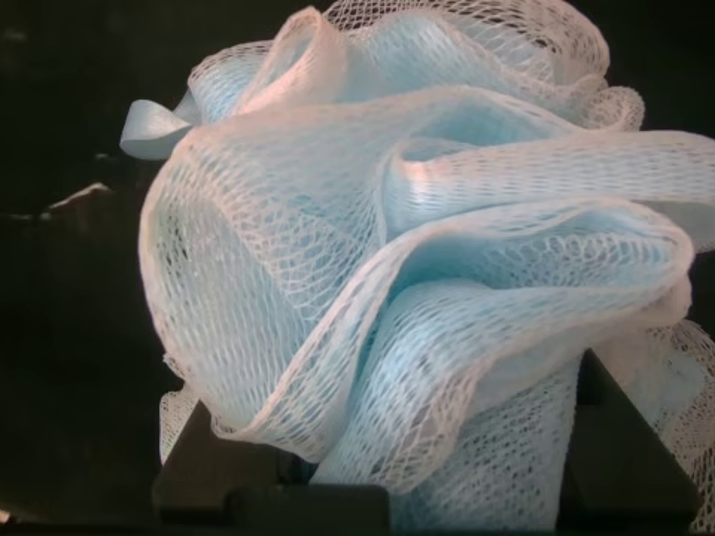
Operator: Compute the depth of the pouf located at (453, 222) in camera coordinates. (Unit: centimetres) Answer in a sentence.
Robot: The pouf located at (453, 222) has a depth from the camera of 7.8 cm.
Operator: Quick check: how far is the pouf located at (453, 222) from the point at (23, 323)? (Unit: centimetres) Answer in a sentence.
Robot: The real-world distance between the pouf located at (453, 222) and the point at (23, 323) is approximately 36.2 cm.
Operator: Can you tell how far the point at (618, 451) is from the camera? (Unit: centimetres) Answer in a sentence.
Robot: The point at (618, 451) appears at a camera distance of 8.2 cm.
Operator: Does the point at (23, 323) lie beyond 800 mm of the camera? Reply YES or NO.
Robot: NO
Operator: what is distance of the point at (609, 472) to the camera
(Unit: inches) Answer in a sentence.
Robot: The point at (609, 472) lies at roughly 3.1 in from the camera.
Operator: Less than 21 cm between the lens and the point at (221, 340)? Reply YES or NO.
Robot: YES
